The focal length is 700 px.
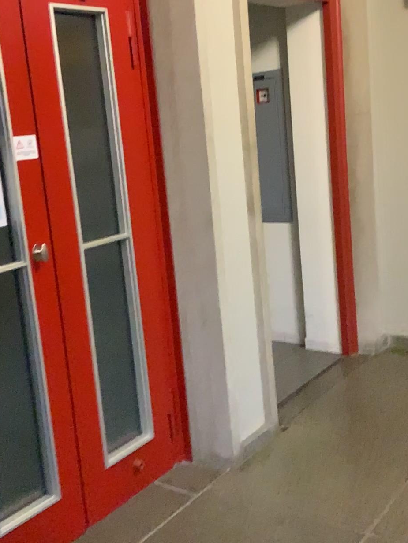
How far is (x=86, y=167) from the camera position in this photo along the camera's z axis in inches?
121

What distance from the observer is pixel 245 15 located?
4.02 m

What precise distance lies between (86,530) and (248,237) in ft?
4.54

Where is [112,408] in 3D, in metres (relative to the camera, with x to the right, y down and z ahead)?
(-0.38, 0.57, 2.94)

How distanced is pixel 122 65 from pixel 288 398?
78.4 inches

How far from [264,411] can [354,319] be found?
4.28ft

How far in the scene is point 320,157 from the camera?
164 inches

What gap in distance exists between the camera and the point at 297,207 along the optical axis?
4.38m

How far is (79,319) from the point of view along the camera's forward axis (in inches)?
99.6

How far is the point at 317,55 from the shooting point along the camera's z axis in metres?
4.03

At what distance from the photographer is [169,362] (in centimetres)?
302

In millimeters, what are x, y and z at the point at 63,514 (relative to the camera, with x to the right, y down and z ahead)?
(-519, 893, 2603)

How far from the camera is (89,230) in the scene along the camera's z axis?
3135 millimetres

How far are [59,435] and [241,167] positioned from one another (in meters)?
1.36

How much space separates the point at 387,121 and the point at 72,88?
86.8 inches

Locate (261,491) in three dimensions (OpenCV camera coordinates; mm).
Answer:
(232, 889, 2892)

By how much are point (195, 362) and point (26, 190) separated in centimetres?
109

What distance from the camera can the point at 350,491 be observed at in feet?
9.31
